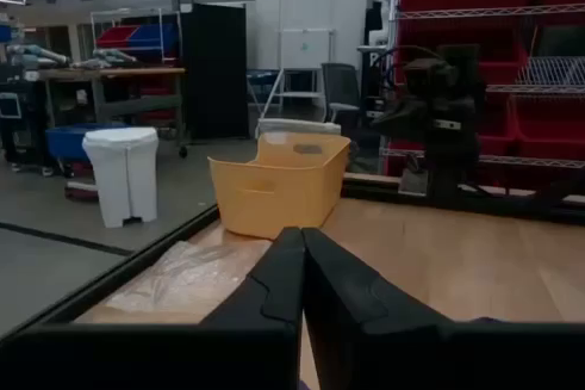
Project the fingertip-to-yellow tub at (x=279, y=185) vector onto the approach axis: how long is it? (Unit: metres)
0.407 m
